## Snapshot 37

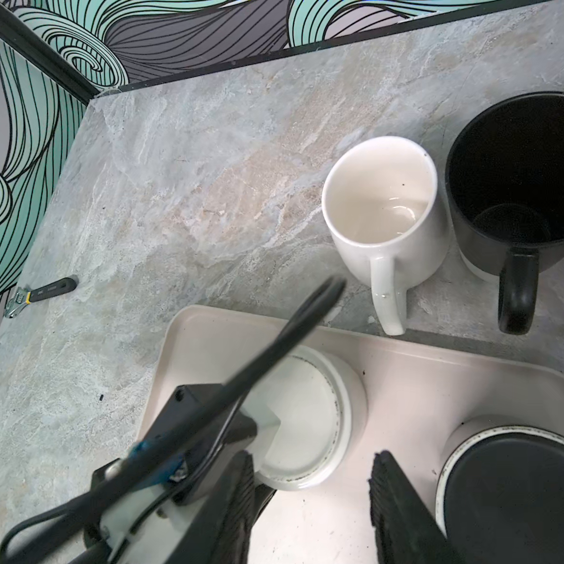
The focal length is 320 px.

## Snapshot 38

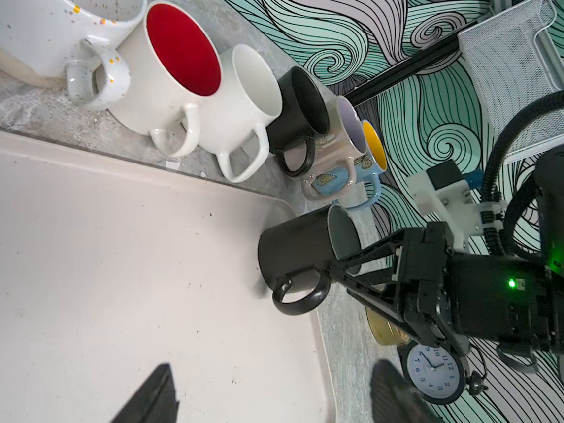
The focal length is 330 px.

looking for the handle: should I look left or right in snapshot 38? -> left
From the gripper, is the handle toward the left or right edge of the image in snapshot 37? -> right
